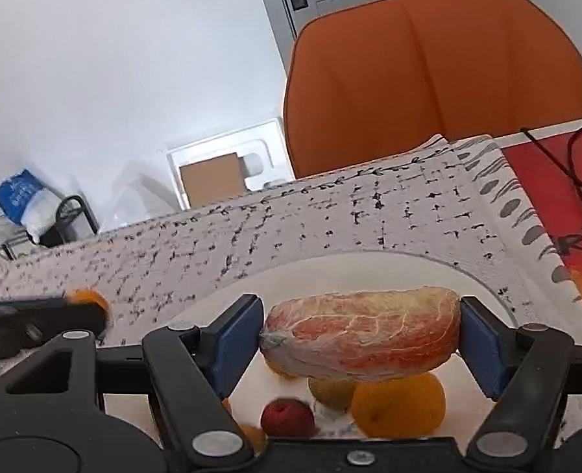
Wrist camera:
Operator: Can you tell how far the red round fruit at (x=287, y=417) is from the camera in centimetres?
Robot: approx. 20.9 cm
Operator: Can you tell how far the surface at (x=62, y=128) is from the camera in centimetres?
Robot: approx. 185.7 cm
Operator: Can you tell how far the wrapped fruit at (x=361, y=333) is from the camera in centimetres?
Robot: approx. 12.4 cm
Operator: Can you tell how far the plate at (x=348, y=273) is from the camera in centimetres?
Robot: approx. 27.5 cm
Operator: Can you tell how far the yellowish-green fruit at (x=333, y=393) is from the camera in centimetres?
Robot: approx. 21.7 cm
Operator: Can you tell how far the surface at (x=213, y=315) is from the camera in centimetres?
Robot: approx. 28.3 cm
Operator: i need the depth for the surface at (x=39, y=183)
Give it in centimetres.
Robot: approx. 194.7 cm
